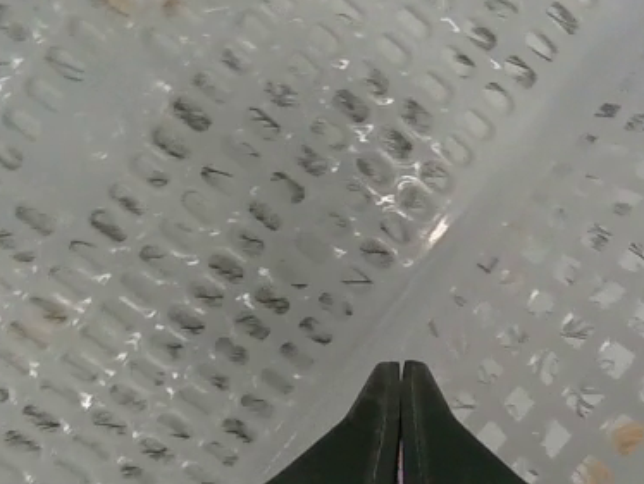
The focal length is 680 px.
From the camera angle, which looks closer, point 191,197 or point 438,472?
point 438,472

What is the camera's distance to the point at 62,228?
0.20 m

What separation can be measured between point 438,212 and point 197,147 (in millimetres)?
72

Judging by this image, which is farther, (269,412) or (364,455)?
(269,412)

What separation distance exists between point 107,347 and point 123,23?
9.1 centimetres

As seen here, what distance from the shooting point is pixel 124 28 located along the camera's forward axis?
192 millimetres

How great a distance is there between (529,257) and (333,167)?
62mm

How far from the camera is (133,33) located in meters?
0.19

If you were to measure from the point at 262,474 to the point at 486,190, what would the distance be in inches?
4.45

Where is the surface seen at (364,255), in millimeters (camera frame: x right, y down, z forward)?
(13, 4, 204)

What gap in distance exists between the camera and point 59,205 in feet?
0.65

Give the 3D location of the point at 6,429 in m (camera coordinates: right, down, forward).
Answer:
(-0.093, 0.056, 0.208)

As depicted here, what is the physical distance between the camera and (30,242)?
0.20 m

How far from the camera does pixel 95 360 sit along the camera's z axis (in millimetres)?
206

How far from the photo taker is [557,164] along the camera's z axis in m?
0.19

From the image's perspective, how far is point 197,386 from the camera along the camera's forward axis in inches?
8.20

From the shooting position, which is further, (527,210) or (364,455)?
(527,210)

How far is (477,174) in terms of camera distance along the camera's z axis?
0.659 ft

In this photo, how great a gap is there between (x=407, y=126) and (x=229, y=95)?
0.05 metres

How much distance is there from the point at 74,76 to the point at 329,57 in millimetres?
68

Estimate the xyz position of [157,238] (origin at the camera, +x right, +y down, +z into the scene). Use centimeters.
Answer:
(-4.6, -0.1, 20.1)
